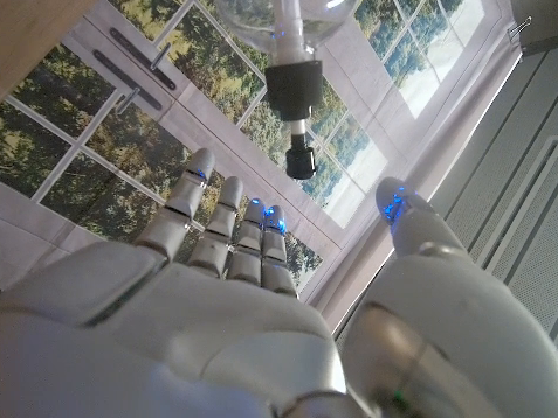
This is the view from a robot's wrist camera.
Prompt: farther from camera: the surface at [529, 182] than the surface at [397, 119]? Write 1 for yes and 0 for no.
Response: 1

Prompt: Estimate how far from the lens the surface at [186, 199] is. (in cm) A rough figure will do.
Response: 12 cm

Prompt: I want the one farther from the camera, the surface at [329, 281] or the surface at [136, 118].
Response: The surface at [329, 281]

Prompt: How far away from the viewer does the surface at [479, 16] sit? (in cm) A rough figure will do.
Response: 80 cm

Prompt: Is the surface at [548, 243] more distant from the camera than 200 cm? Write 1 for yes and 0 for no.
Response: 0

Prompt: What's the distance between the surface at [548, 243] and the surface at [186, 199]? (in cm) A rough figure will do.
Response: 152 cm

